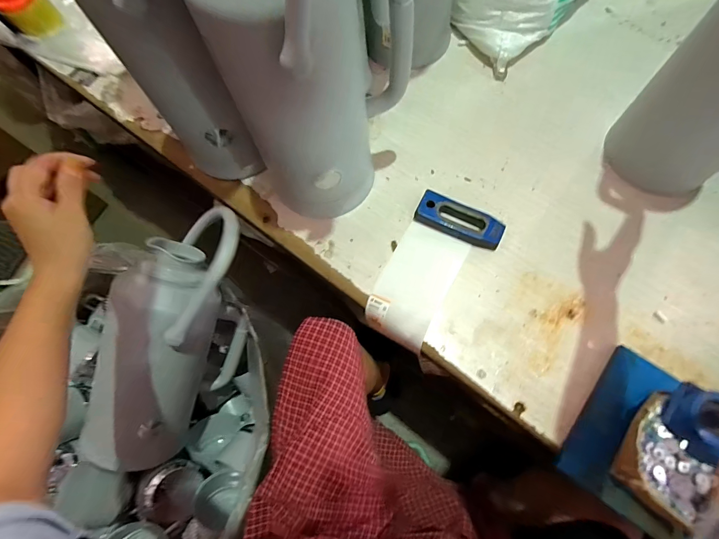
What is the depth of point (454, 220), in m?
0.575
